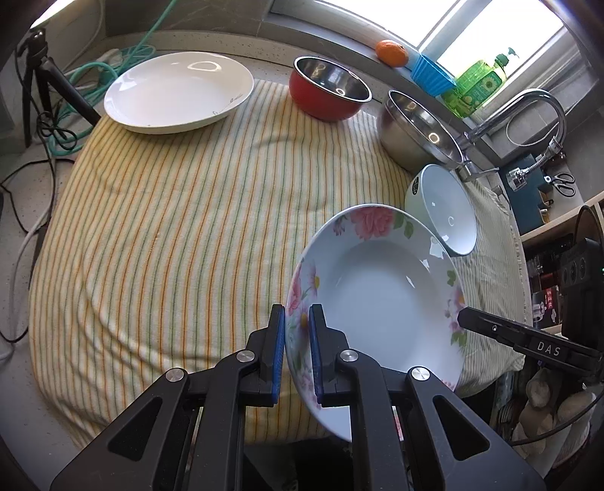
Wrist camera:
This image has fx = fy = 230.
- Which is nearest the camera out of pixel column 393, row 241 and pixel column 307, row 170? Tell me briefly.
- pixel column 393, row 241
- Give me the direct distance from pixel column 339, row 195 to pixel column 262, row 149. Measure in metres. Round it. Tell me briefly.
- Estimated: 0.09 m.
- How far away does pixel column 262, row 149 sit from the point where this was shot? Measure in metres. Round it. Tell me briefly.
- I'd say 0.22 m.
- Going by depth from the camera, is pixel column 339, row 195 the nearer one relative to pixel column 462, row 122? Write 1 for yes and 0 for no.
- 1
